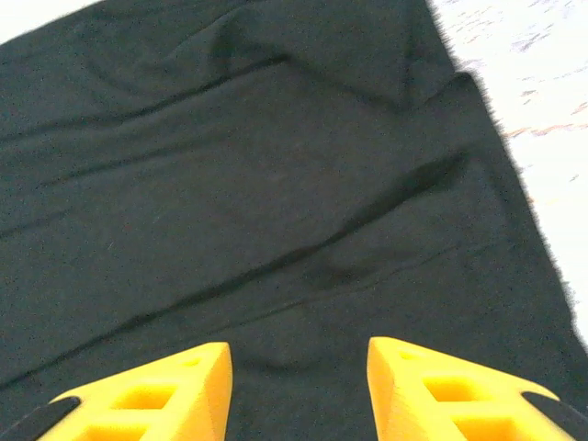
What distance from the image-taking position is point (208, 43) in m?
0.239

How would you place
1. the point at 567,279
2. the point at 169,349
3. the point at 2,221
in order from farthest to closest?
the point at 2,221
the point at 169,349
the point at 567,279

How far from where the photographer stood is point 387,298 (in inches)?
8.39

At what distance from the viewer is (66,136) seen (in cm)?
25.4

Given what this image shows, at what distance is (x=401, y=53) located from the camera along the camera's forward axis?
219mm

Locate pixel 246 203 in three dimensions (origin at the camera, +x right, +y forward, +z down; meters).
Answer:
(-0.031, 0.230, -0.011)

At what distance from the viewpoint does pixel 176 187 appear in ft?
0.783

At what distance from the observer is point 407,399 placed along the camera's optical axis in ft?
0.207

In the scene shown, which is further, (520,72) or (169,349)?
(169,349)

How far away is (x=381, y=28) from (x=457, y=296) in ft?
0.553

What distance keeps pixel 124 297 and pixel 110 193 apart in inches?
2.83

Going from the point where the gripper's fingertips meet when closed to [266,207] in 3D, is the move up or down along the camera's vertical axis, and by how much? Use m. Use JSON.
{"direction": "up", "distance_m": 0.044}

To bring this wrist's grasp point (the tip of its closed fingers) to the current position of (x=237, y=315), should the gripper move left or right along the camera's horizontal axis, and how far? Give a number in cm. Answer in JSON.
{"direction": "left", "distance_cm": 3.8}

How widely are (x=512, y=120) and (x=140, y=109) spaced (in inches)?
9.33

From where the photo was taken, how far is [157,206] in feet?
0.788

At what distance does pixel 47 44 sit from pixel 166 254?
0.182m

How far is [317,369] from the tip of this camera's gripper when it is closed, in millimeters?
136

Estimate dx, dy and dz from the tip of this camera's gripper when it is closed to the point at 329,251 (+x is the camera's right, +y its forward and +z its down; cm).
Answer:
(2.0, 12.7, -1.7)

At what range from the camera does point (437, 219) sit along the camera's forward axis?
8.29 inches

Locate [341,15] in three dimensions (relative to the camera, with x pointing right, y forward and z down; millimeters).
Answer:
(29, 226, -131)

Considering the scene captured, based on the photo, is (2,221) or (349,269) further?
(2,221)

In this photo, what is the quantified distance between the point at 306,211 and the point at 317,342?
0.080 m

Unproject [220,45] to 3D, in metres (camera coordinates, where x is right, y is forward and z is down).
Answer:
(-0.050, 0.238, -0.117)

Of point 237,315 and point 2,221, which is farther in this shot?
point 2,221

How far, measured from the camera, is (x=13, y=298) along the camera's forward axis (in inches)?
10.04

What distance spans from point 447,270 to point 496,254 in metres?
0.029

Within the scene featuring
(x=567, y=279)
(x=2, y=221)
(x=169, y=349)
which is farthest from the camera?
(x=2, y=221)
